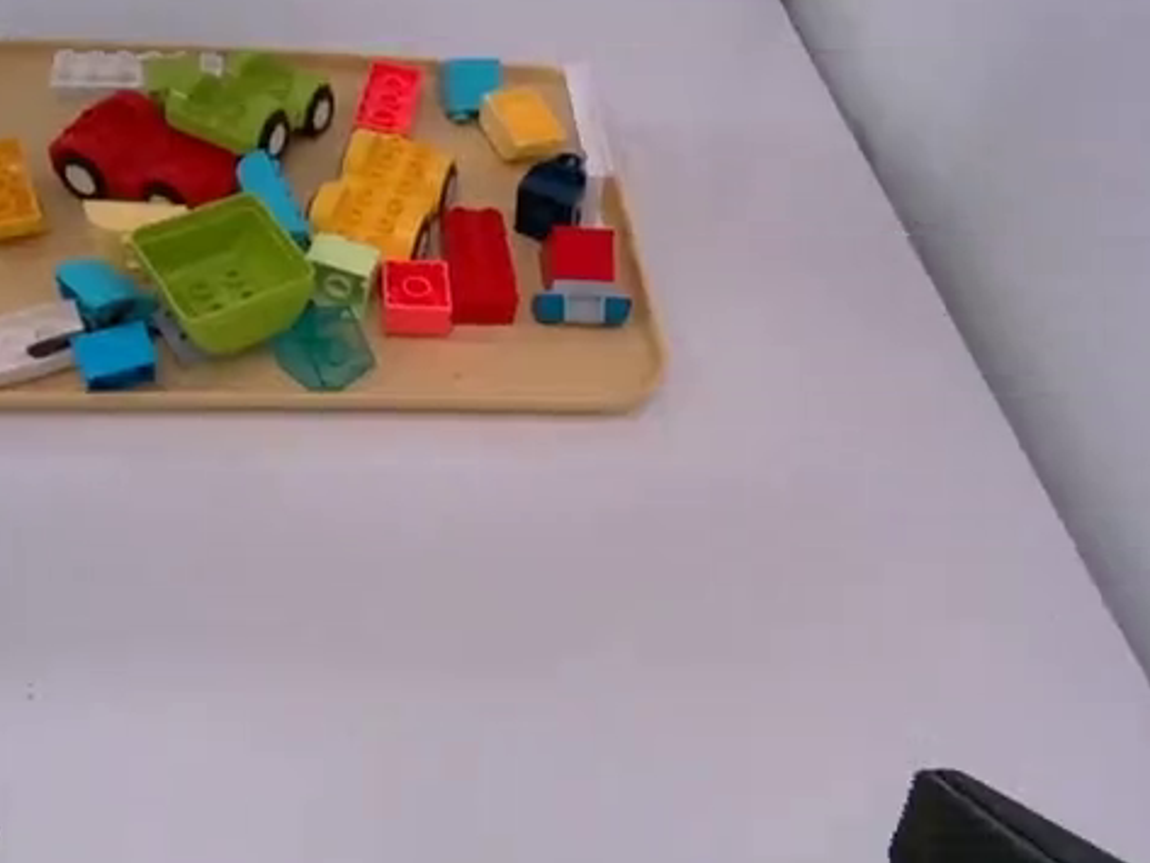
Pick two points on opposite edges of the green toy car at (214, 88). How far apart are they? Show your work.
Physical size ≈ 10.0 cm
Endpoints: (147, 63), (322, 130)
Size in pixels = √((322 − 147)² + (130 − 63)²) = 187 px
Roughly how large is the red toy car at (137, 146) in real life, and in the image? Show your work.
Physical size ≈ 8.9 cm
Endpoints: (52, 141), (232, 153)
Size in pixels = √((232 − 52)² + (153 − 141)²) = 180 px
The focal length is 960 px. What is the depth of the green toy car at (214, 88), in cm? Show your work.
Depth = focal length × physical size ÷ size in pixels = 960 × 10.0 ÷ 187 = 51.3 cm
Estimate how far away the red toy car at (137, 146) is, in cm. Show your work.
Depth = focal length × physical size ÷ size in pixels = 960 × 8.9 ÷ 180 = 47.5 cm
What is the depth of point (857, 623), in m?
0.42
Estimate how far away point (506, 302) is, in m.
0.47
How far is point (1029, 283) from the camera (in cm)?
50.9
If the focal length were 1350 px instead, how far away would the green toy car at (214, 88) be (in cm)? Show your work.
Depth = focal length × physical size ÷ size in pixels = 1350 × 10.0 ÷ 187 = 72.2 cm
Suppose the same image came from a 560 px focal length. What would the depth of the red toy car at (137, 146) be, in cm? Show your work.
Depth = focal length × physical size ÷ size in pixels = 560 × 8.9 ÷ 180 = 27.7 cm
